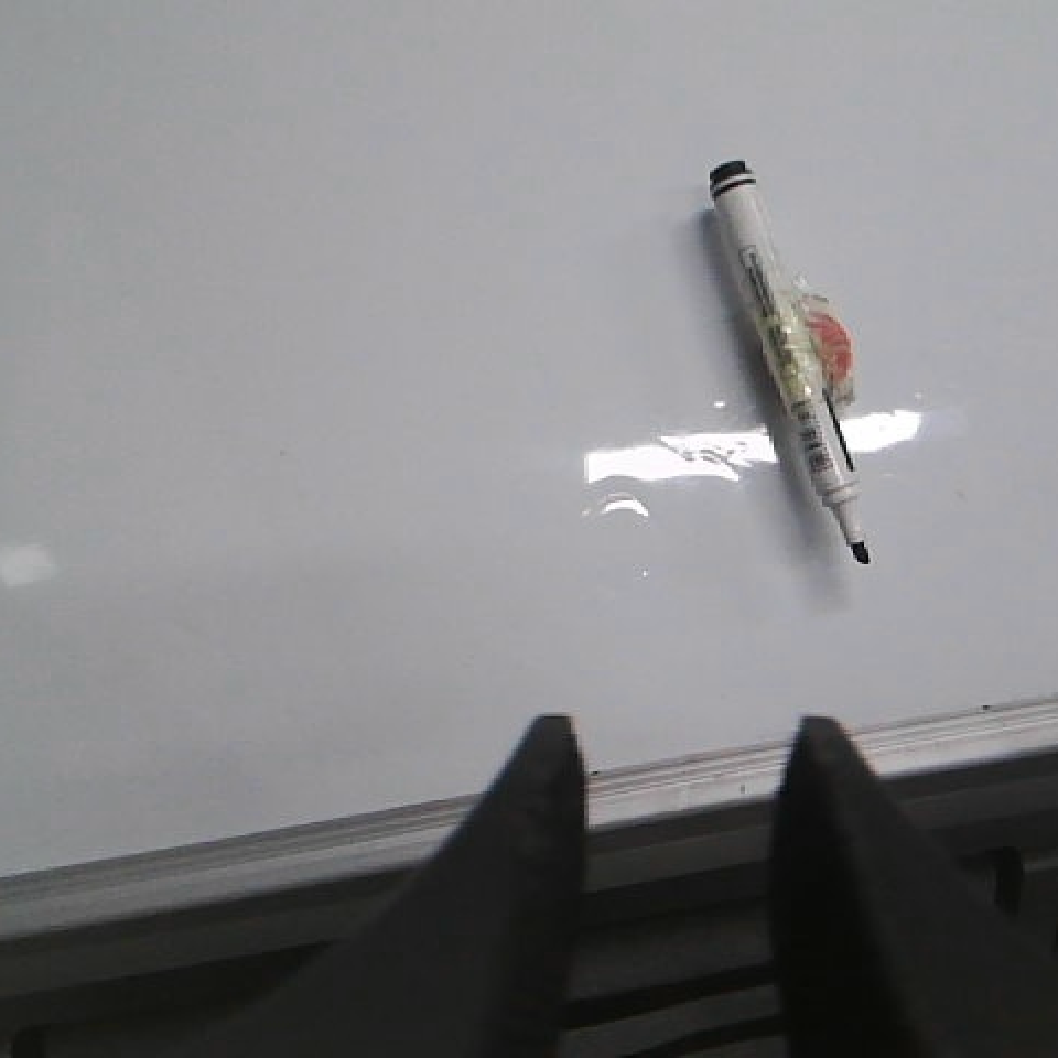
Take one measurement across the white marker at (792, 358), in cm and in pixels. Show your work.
Physical size: about 13.7 cm
Endpoints: (724, 163), (865, 563)
Size in the image = sqrt((865 - 724)^2 + (563 - 163)^2) = 424 px
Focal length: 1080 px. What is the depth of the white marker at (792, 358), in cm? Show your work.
Distance from the camera = focal length * physical size / size in the image = 1080 * 13.7 / 424 = 34.9 cm
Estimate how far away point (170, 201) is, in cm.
34.8
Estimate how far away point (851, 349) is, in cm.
37.7
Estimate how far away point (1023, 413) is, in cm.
38.5
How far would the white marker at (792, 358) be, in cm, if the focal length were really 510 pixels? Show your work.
Distance from the camera = focal length * physical size / size in the image = 510 * 13.7 / 424 = 16.5 cm
